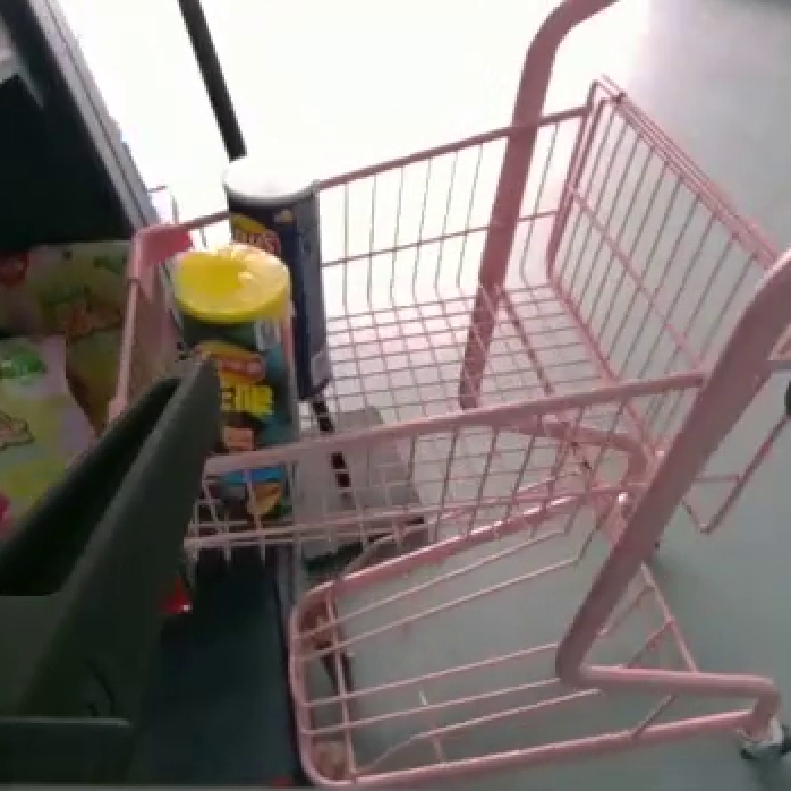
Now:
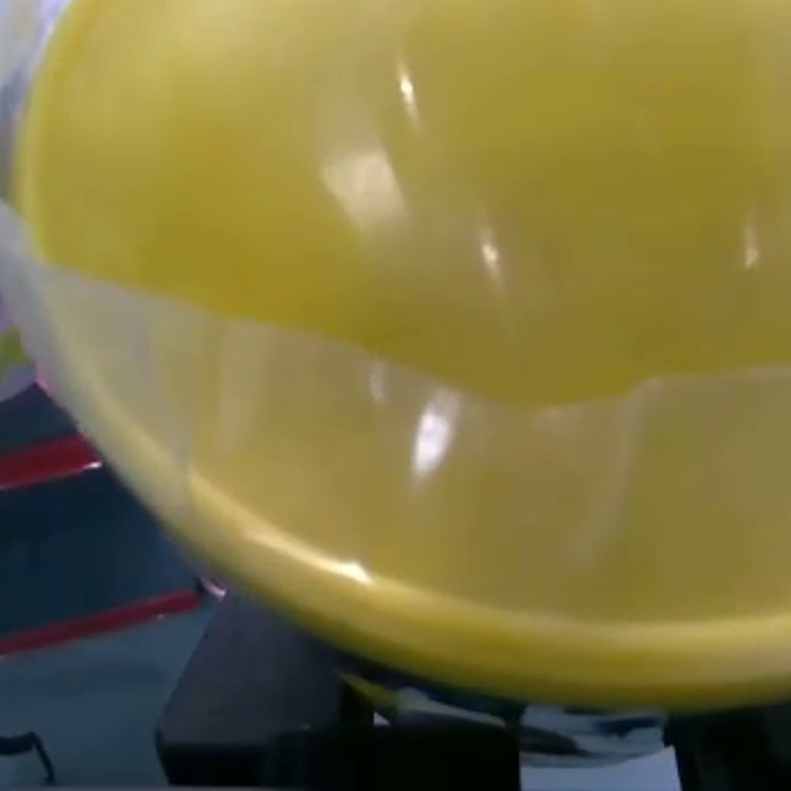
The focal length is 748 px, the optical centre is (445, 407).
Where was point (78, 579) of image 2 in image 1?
[166, 771]
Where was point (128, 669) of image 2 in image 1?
out of view
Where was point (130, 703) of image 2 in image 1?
out of view
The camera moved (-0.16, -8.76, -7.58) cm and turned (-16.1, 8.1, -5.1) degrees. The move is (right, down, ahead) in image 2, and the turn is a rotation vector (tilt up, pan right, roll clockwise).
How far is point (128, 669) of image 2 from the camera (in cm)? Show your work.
Same point in image 1: out of view, so can't triangulate
Depth ≈ 107.8 cm
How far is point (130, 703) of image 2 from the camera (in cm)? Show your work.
Same point in image 1: out of view, so can't triangulate
Depth ≈ 106.0 cm
